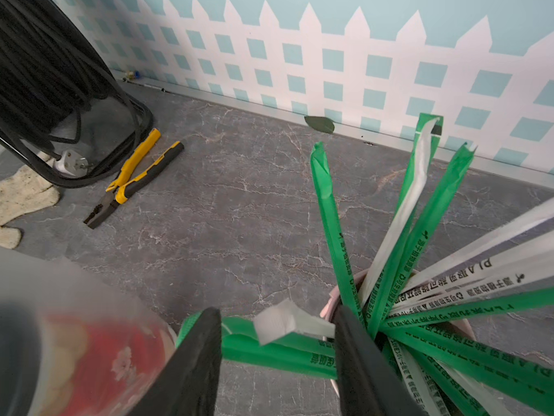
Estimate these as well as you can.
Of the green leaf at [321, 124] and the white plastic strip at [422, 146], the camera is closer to the white plastic strip.
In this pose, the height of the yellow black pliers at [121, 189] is 0.016 metres.
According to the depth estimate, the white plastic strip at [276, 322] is 0.102 metres from the camera.
